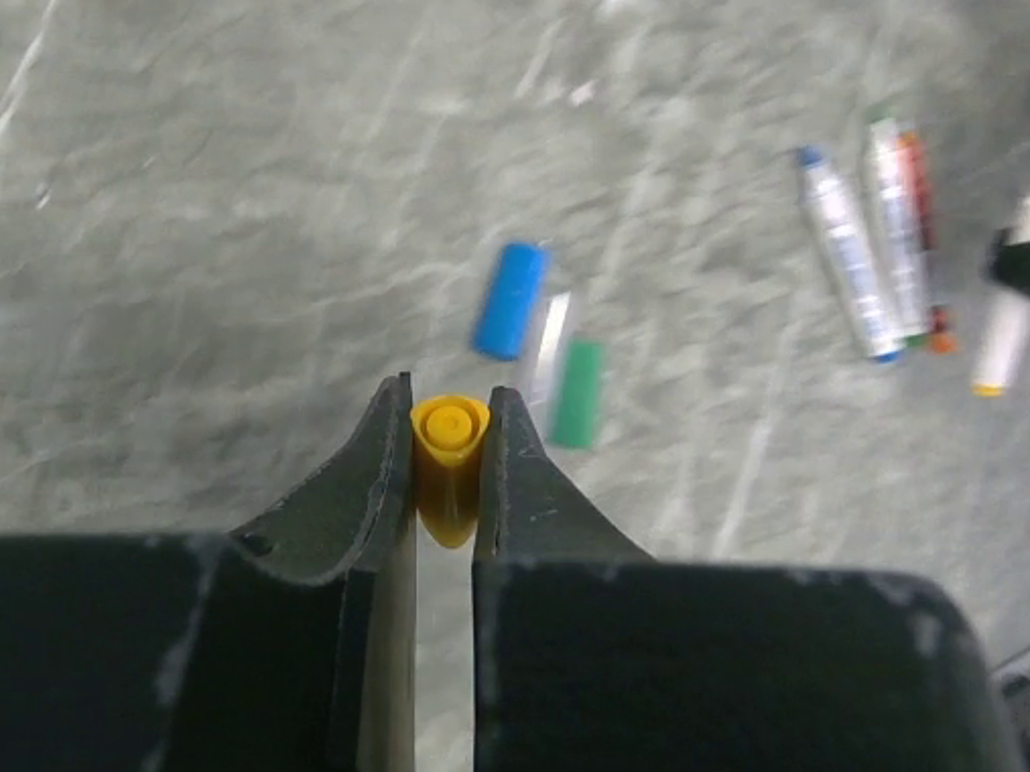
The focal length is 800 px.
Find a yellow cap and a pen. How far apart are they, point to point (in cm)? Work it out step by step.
Yellow cap: at (449, 423), depth ≈ 12.0 cm
Pen: at (833, 216), depth ≈ 30.9 cm
Difference across the image ≈ 14.9 cm
Depth difference = 30.9 - 12.0 = 18.9 cm
Total distance = sqrt(difference across the image^2 + depth difference^2) = sqrt(14.9^2 + 18.9^2) = 24.1 cm
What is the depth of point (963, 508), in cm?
43.4
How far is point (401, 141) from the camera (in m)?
0.193
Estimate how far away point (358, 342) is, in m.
0.189
